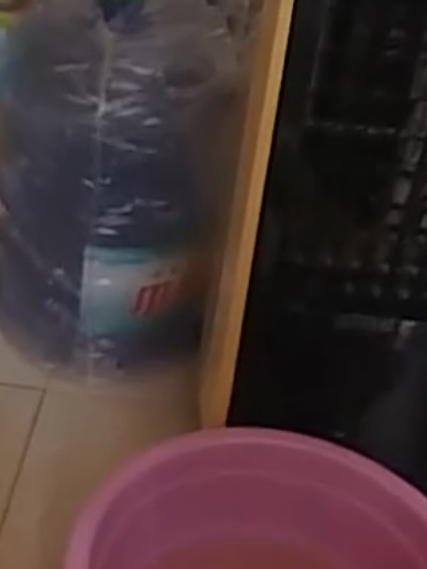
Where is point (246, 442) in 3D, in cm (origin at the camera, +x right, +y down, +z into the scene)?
(3.1, 14.9, 85.6)

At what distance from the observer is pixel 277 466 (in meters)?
0.85

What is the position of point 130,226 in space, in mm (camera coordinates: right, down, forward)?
(-92, -63, 984)

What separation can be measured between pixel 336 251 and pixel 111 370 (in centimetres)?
37.3

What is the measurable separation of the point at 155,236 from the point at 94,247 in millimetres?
70

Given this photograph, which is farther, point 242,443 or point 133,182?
point 133,182

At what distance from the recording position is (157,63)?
3.081 ft

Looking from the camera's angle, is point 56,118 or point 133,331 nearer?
point 56,118

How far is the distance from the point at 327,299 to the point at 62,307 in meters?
0.33

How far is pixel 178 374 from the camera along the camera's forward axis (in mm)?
1107

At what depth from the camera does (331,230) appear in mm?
806

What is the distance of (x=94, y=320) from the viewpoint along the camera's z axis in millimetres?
1037

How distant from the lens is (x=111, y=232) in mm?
986

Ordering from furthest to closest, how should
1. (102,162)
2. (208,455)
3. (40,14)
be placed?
(40,14) > (102,162) > (208,455)

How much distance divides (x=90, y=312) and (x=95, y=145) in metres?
0.21

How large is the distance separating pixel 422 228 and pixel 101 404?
0.44 m

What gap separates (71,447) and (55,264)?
208 mm

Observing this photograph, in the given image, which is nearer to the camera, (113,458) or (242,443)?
(242,443)

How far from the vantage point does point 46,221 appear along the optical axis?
988mm

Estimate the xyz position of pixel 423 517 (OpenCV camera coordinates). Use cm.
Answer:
(19.0, 21.2, 84.3)

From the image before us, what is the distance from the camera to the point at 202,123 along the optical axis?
3.022ft

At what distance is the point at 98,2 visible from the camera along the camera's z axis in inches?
36.90

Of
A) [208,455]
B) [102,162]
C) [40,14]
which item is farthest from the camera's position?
[40,14]
